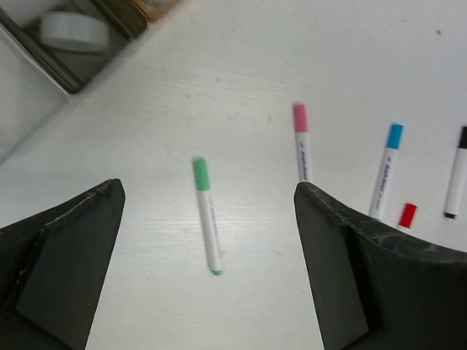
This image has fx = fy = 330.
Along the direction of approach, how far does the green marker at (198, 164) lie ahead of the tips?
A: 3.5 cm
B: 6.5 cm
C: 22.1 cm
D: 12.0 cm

D

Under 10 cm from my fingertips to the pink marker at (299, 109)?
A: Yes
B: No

B

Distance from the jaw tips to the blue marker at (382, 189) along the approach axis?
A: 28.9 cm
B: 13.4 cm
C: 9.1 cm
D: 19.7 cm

B

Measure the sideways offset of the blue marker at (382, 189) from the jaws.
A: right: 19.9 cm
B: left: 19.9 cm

A

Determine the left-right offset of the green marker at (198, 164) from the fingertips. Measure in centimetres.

left: 1.7 cm

